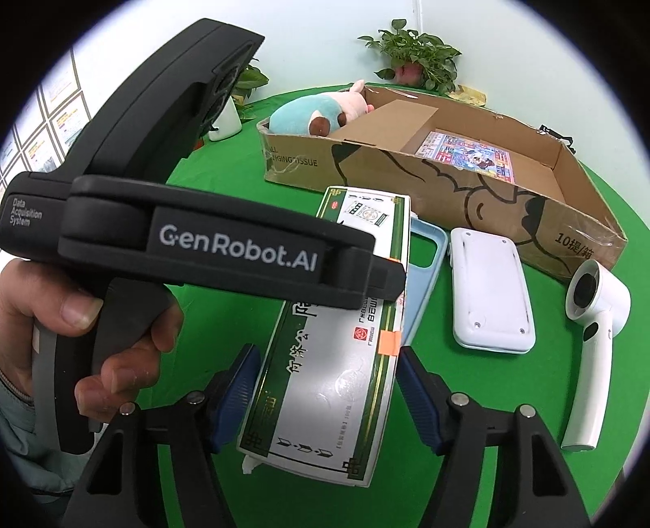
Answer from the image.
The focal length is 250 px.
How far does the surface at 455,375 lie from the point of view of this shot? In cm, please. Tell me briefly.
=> Maybe 12.4 centimeters.
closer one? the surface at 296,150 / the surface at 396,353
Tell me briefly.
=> Pretty sure it's the surface at 396,353.
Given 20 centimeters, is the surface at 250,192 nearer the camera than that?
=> no
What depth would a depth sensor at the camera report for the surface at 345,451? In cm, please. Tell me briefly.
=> The camera is 8.1 centimeters from the surface at 345,451.
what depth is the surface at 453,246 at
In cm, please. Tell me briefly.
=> Around 17.0 centimeters.
